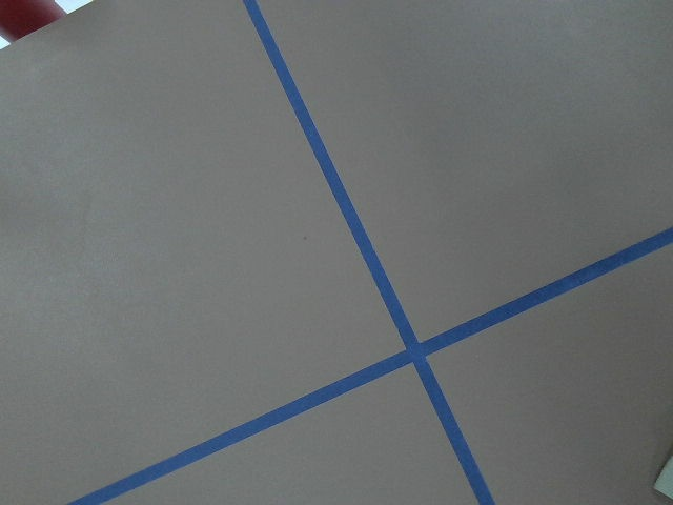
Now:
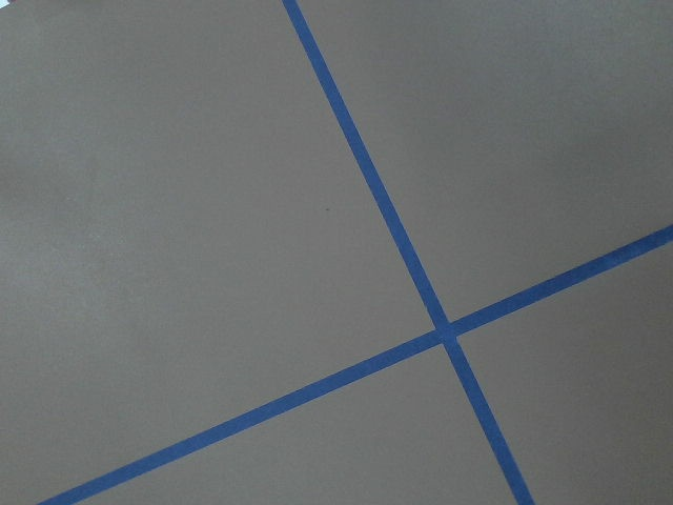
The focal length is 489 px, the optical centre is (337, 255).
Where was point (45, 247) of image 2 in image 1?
[42, 275]
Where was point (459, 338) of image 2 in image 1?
[428, 357]
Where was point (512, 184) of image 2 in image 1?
[477, 212]
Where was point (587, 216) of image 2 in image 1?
[546, 241]
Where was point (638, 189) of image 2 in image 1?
[594, 216]
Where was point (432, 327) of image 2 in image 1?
[403, 347]
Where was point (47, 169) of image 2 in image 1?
[44, 202]
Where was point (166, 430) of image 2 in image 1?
[156, 447]
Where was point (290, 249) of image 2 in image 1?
[271, 275]
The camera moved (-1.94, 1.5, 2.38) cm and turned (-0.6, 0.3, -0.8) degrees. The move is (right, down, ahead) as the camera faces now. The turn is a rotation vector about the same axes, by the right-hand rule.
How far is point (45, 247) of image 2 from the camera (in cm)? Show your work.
In image 1: (42, 275)
Lens distortion: small
With the camera's turn undone = (42, 275) rotated by (0.6, -0.3, 0.8) degrees = (38, 266)
Parallax in y = 266 - 247 = 19 px
Pixels from centre = 266 - 255 = 11 px
Depth = (focal length · move down - pixels from centre · move ahead) / parallax = (489 · 1.5 - 11 · 2.38) / 19 = (733.5 - 26.18) / 19 = 707.32 / 19 = 37.2 cm
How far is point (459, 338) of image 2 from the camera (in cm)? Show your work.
In image 1: (428, 357)
Lens distortion: small
With the camera's turn undone = (428, 357) rotated by (0.6, -0.3, 0.8) degrees = (424, 353)
Parallax in x = 424 - 459 = -35 px
Pixels from centre = 424 - 337 = 87 px
Depth = (focal length · move right - pixels from centre · move ahead) / parallax = (489 · (-1.94) - 87 · 2.38) / (-35) = (-948.66 - 207.06) / (-35) = -1155.72 / (-35) = 33.0 cm
